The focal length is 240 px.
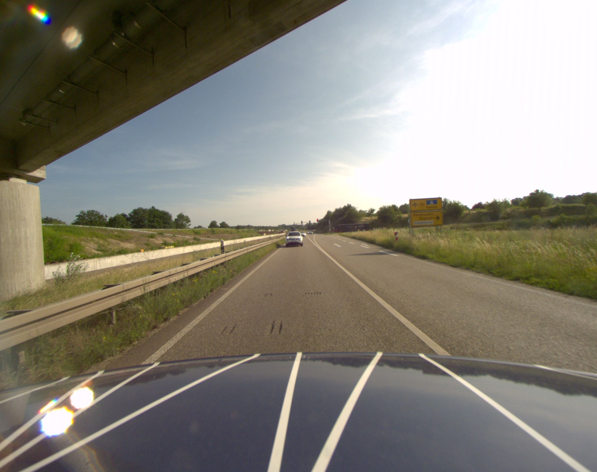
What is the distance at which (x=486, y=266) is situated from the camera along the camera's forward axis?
8.56 metres

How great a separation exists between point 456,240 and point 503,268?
5.52m

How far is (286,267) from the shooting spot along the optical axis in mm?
10840

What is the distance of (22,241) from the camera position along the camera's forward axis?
1037 centimetres

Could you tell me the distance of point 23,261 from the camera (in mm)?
10377

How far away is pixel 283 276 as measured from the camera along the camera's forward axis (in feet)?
28.7

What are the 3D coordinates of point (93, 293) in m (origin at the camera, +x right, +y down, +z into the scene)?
(-7.05, 1.97, 8.22)

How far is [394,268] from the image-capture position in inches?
366

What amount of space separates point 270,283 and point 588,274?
8611 millimetres

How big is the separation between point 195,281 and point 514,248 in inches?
493

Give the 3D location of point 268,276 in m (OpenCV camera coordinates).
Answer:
(-1.10, 1.51, 8.88)

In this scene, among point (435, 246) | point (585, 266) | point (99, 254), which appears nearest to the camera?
point (585, 266)

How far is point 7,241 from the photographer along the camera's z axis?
9.94 metres

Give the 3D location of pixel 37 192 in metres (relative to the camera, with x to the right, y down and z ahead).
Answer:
(-12.27, -2.05, 11.23)

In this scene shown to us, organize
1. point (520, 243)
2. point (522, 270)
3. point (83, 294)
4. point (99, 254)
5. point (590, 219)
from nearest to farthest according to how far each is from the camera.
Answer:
point (522, 270) → point (83, 294) → point (520, 243) → point (99, 254) → point (590, 219)

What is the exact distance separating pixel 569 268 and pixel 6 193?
20047mm

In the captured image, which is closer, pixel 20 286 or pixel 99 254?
pixel 20 286

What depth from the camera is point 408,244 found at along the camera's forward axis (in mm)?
16078

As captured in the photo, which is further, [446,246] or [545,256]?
[446,246]

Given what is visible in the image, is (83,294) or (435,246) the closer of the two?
(83,294)

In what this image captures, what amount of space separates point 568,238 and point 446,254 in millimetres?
5344

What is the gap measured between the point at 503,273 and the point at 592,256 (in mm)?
3333

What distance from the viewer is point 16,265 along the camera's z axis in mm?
10151
